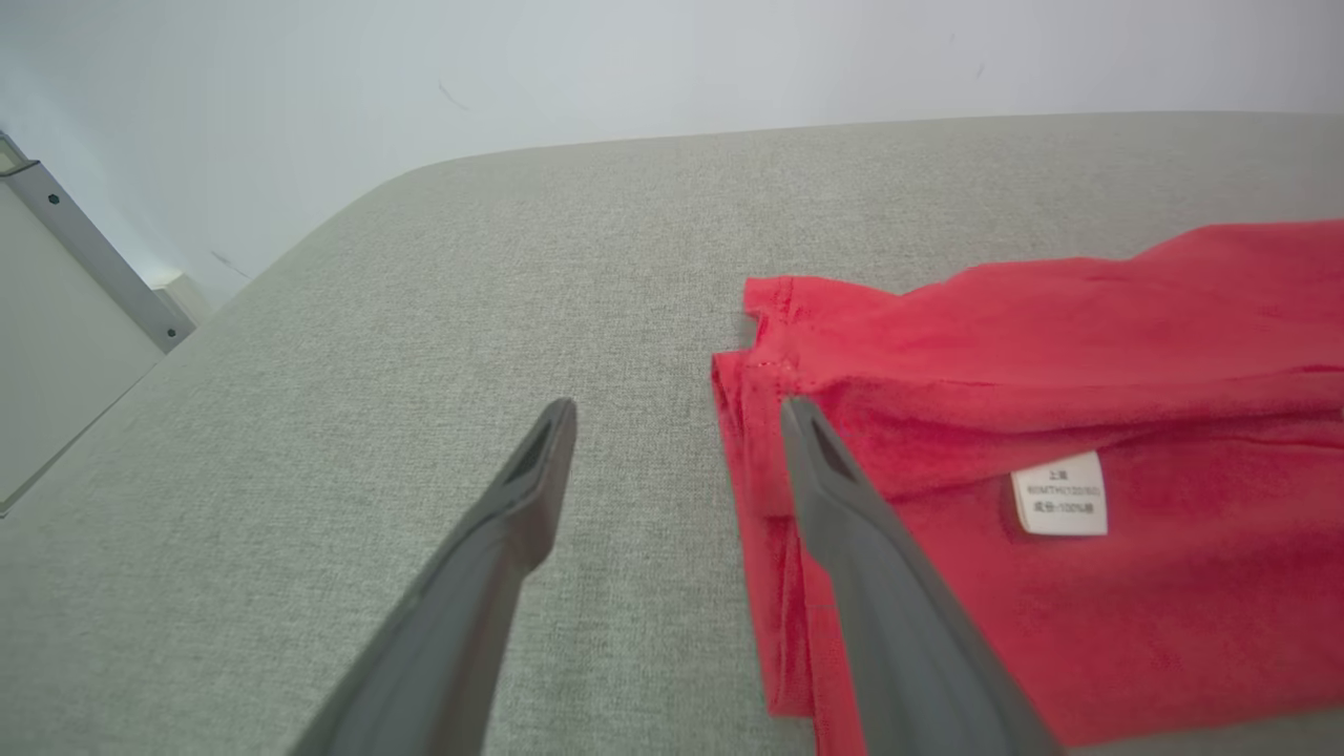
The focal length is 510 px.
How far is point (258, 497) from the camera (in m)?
0.185
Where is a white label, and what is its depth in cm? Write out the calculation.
Position in the image: (1059, 492)
Endpoints: (1054, 462), (1066, 537)
Size in pixels = sqrt((1066 - 1054)**2 + (537 - 462)**2) = 76 px
Physical size ~ 2.2 cm
Depth = focal length * physical size / size in pixels = 510 * 2.2 / 76 = 14.8 cm
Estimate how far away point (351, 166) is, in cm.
62.2
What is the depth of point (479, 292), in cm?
25.0
